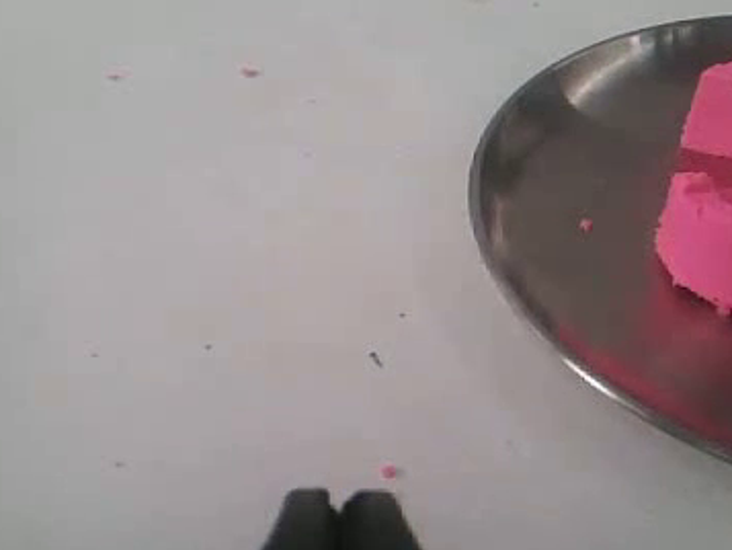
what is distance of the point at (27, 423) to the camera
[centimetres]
29.6

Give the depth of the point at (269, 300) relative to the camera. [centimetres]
33.6

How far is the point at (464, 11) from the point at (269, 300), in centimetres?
22.3

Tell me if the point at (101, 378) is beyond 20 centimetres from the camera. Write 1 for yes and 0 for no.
1

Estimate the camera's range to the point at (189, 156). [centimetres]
40.2

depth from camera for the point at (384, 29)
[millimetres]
481

